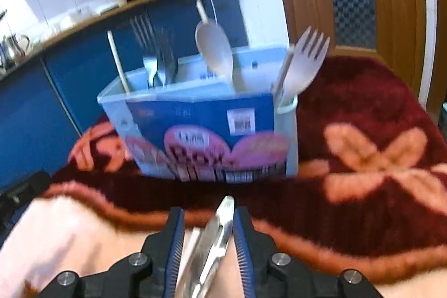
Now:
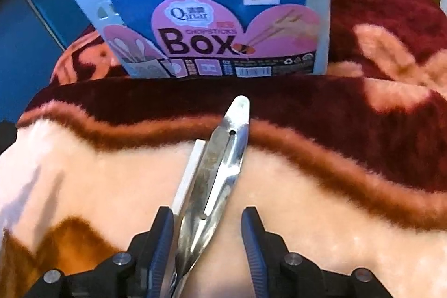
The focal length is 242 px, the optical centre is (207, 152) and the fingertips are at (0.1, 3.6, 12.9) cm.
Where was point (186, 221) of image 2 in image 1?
[186, 286]
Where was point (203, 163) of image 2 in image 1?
[199, 246]
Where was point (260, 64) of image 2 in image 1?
[243, 172]
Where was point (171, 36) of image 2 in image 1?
[178, 151]
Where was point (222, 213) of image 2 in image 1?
[212, 280]
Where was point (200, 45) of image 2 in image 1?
[199, 159]
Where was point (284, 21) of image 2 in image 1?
[259, 143]
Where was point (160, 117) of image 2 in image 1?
[168, 210]
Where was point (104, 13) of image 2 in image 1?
[126, 123]
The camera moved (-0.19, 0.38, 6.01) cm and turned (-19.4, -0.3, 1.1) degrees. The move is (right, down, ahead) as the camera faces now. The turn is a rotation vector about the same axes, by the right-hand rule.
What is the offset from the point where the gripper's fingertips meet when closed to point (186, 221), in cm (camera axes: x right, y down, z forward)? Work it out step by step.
In image 1: (186, 286)
Lens distortion: too large to triangulate
Depth ≈ 12.4 cm
Right of the camera = (x − centre x) × depth / focal length = (186 − 207) × 12.4 / 242 = -1.1 cm
Down from the camera = (y − centre y) × depth / focal length = (221 − 152) × 12.4 / 242 = 3.5 cm
From the fingertips = (right, down, depth) − fingertips = (-1.1, 3.5, 12.4) − (0.1, 3.6, 12.9) = (-1.2, -0.1, -0.5) cm
Between the fingers? yes
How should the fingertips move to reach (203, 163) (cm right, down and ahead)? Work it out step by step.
In image 1: (199, 246)
Lens distortion: small
Corrected for the turn = (199, 246) rotated by (19.4, 0.3, -1.1) degrees = (202, 160)
Disparity in y = 160 − 163 = -3 px, too small to triangulate
Depth ≈ 14.0 cm
Right of the camera = (x − centre x) × depth / focal length = (203 − 207) × 14.0 / 242 = -0.2 cm
Down from the camera = (y − centre y) × depth / focal length = (163 − 152) × 14.0 / 242 = 0.6 cm
From the fingertips = (right, down, depth) − fingertips = (-0.2, 0.6, 14.0) − (0.1, 3.6, 12.9) = (-0.3, -3.0, 1.1) cm
Between the fingers? no
